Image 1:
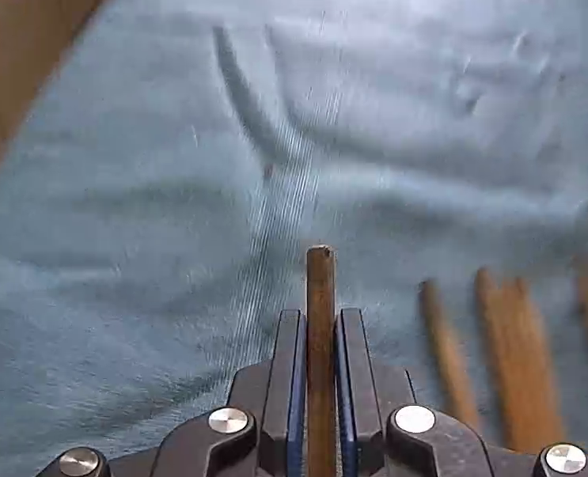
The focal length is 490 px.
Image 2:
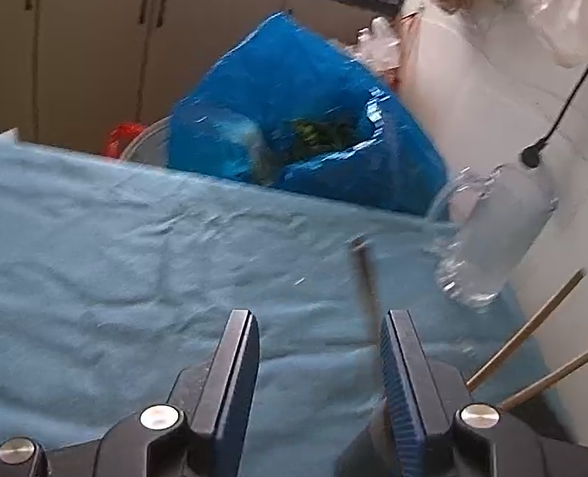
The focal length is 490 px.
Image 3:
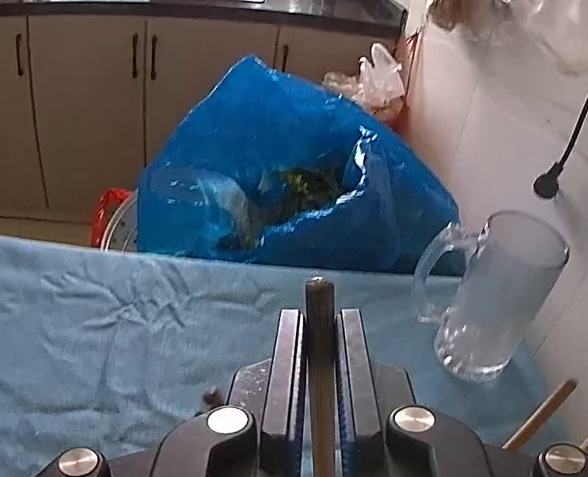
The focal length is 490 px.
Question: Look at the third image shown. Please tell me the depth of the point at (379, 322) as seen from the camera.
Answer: 49.0 centimeters

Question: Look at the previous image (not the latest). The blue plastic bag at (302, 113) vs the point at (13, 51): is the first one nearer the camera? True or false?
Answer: true

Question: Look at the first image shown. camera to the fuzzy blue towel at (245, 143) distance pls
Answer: 23.2 centimeters

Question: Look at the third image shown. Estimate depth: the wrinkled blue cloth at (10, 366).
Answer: 37.2 centimeters

